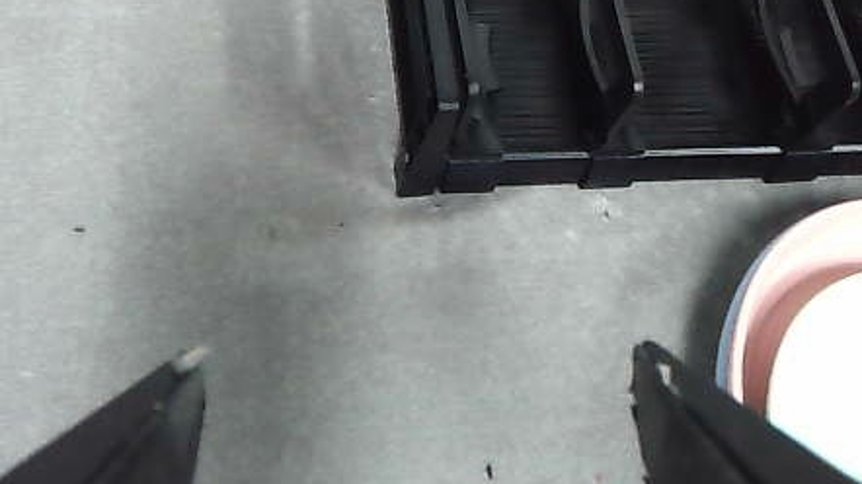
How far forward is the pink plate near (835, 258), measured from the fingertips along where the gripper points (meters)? roughly 0.248 meters
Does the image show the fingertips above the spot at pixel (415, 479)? yes
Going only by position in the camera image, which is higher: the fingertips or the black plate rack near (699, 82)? the black plate rack near (699, 82)
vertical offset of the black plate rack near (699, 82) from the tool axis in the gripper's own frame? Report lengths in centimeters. down: 4.3 centimeters
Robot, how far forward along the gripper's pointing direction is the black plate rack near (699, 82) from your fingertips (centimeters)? roughly 30.9 centimeters
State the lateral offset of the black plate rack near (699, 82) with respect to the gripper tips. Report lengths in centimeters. right: 13.3 centimeters
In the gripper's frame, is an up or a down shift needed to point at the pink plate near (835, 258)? down
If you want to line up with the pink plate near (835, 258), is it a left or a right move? right
